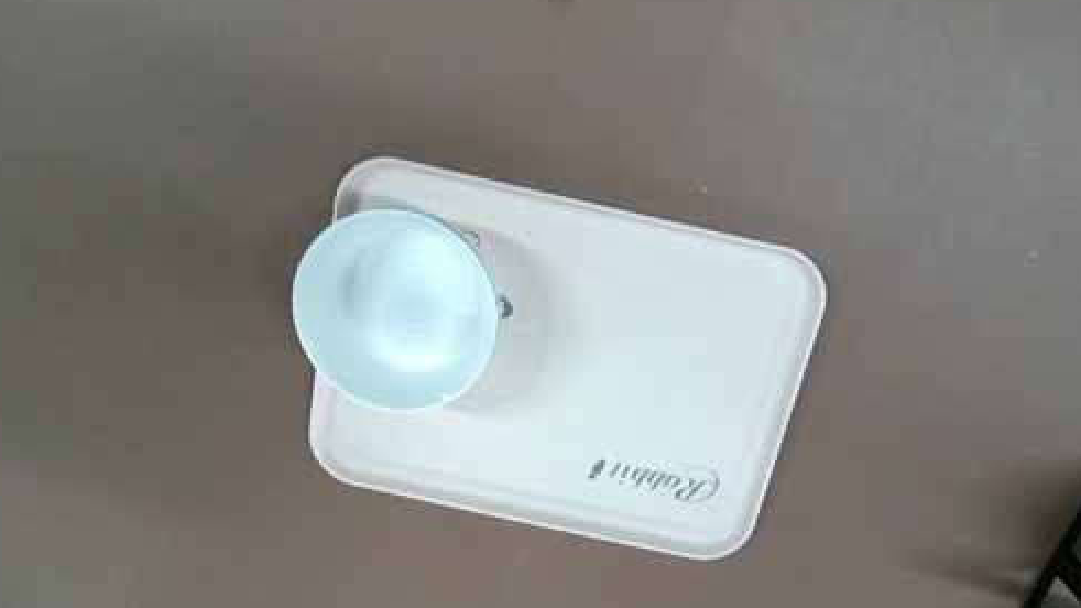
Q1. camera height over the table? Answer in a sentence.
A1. It's 20.9 in up.

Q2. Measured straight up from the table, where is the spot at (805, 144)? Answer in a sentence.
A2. It's 0.0 in up.

